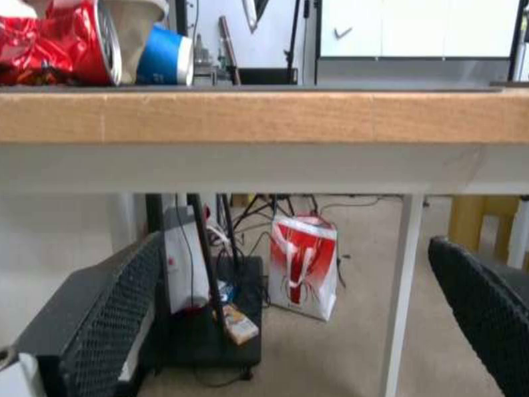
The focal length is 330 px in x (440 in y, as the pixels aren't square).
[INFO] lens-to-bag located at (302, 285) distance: 1.393 m
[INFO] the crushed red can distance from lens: 0.243 m
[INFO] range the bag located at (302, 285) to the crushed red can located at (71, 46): 1.221 m
